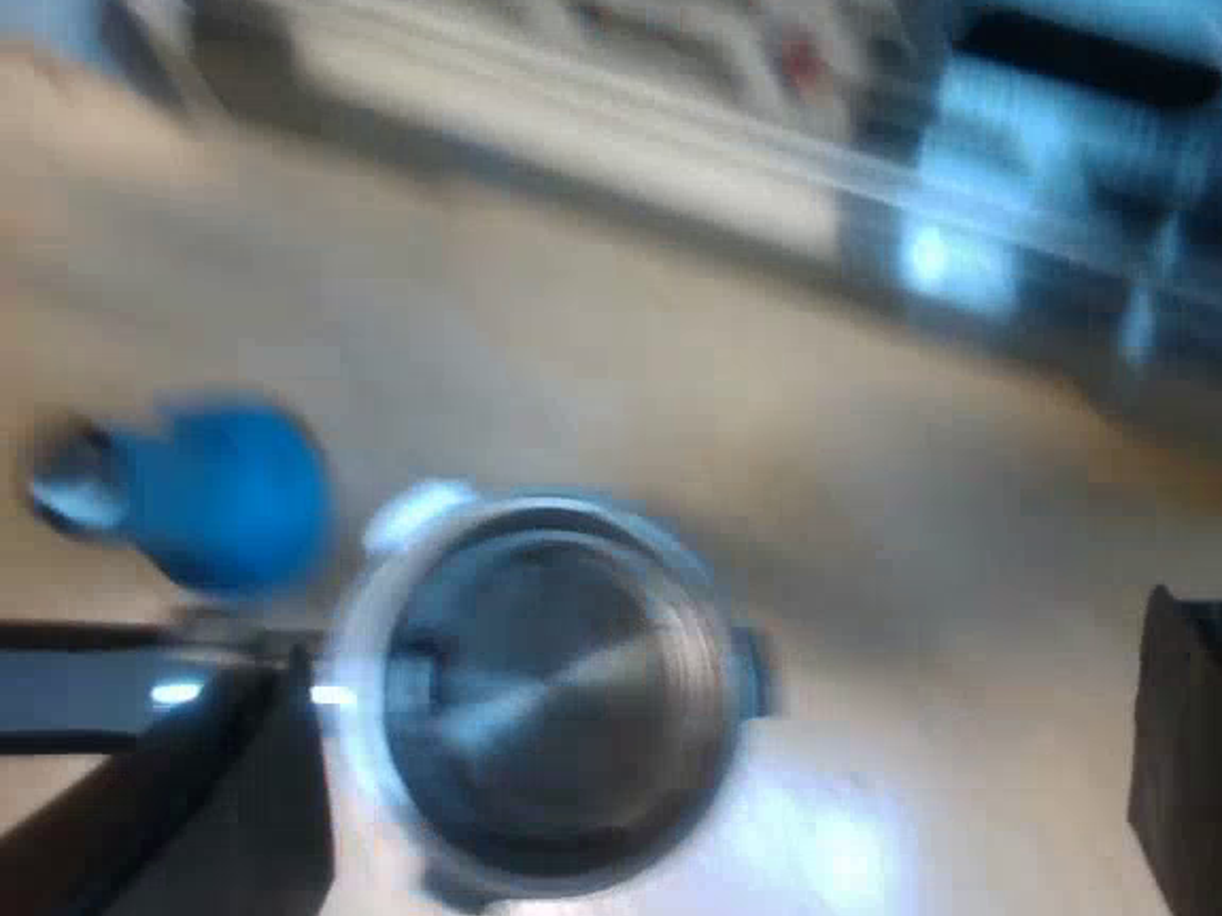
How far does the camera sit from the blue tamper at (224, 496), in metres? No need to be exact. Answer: 0.31 metres
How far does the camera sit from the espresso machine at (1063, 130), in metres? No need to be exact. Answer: 0.26 metres
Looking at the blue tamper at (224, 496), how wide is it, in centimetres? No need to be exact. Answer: 5 centimetres
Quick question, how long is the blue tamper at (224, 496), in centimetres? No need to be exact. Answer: 7 centimetres
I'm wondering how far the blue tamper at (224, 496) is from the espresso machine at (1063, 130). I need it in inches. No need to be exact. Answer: 8 inches
